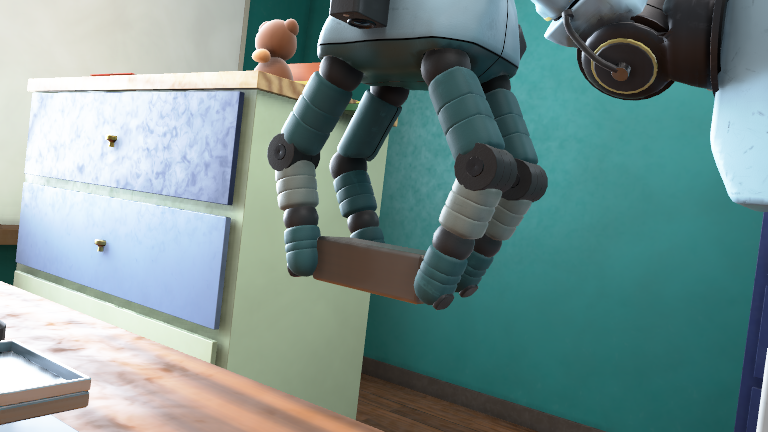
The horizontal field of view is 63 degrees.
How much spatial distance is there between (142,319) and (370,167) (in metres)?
0.73

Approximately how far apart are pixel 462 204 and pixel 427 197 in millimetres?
3025

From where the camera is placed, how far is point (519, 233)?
294.0 cm

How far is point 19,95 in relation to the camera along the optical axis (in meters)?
2.54

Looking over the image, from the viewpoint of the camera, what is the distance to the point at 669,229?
2557 millimetres

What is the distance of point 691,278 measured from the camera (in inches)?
98.46

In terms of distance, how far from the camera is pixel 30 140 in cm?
202.0

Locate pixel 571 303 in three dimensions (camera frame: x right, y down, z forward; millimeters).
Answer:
(831, 388, 2781)

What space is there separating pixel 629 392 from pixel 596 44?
93.53 inches

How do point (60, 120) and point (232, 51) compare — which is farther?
point (232, 51)

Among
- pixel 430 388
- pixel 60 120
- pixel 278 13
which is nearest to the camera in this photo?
pixel 60 120

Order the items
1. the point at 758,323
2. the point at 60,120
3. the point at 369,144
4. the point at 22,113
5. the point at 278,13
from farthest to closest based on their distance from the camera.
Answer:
the point at 278,13 > the point at 22,113 > the point at 60,120 > the point at 758,323 > the point at 369,144

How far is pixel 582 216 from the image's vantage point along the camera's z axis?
276.9 cm

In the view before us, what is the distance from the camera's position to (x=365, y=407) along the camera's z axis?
2.88 metres

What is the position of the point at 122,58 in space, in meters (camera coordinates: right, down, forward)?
(-1.197, -0.721, 2.873)

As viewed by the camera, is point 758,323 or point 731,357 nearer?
point 758,323

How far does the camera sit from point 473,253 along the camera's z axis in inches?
10.64

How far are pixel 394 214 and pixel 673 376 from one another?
153.7 centimetres

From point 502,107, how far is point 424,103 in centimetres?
307.3

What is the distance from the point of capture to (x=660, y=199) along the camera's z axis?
2.58 metres

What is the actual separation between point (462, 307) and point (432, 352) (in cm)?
29.4

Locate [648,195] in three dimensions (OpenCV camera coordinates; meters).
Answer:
(1.100, -0.085, 2.610)

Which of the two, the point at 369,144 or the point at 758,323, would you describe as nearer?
the point at 369,144
